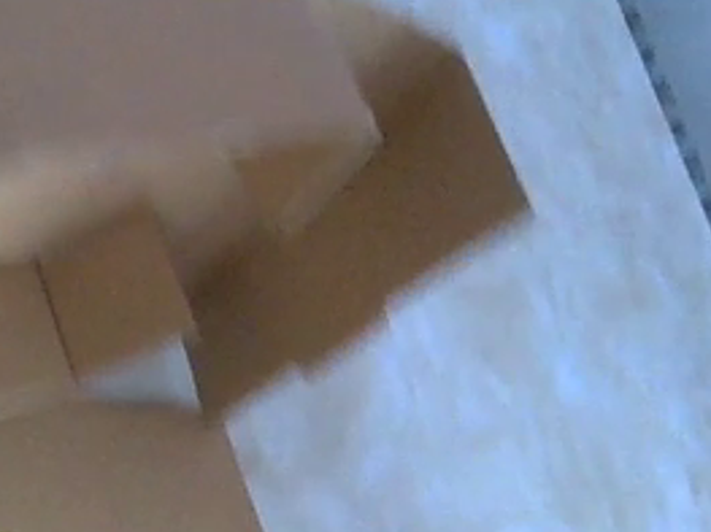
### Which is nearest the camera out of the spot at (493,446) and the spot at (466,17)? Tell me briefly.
It looks like the spot at (493,446) is nearer.

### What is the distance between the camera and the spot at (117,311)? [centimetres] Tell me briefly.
The depth is 33.1 cm.

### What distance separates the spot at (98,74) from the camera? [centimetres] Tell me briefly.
Roughly 19.8 cm.

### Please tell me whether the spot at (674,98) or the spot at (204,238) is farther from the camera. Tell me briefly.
The spot at (674,98).

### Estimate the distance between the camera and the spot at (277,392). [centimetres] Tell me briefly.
I'd say 39.8 cm.

